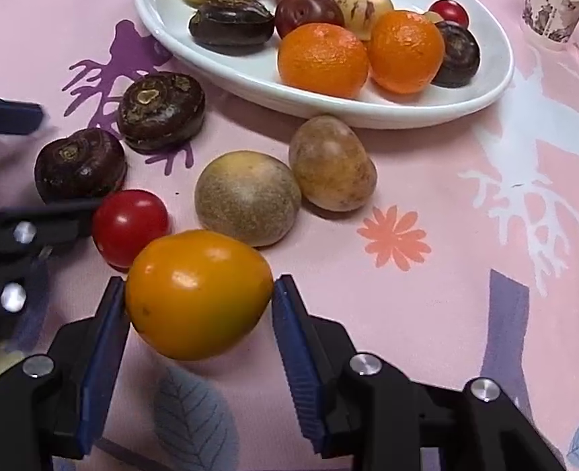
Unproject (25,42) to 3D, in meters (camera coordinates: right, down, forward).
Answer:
(-0.178, -0.131, 0.218)

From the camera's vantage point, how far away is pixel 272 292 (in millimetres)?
123

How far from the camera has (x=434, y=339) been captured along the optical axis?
154 millimetres

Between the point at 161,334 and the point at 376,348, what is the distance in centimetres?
8.3

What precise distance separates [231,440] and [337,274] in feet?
0.245

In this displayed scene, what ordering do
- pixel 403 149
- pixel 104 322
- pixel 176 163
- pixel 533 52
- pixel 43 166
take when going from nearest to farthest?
pixel 104 322 < pixel 43 166 < pixel 176 163 < pixel 403 149 < pixel 533 52

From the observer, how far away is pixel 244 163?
156 mm

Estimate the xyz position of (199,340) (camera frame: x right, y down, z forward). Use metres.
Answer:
(-0.022, 0.027, 0.103)

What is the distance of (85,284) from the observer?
14.6cm

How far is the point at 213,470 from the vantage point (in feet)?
0.394

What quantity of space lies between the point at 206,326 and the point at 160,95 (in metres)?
0.119

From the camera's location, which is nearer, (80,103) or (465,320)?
(465,320)

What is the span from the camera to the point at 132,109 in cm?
17.3

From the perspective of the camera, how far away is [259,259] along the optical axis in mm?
119

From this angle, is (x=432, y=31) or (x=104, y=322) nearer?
(x=104, y=322)

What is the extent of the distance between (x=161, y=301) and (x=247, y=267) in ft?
0.082

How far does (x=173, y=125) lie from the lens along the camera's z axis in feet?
0.566

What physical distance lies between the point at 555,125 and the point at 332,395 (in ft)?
0.842

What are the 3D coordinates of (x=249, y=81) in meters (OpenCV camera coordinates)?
(-0.016, -0.065, 0.167)

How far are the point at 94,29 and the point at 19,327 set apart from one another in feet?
0.664

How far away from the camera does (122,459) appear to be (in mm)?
116

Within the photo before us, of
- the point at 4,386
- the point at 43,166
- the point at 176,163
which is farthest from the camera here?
the point at 176,163

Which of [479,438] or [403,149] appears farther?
[403,149]
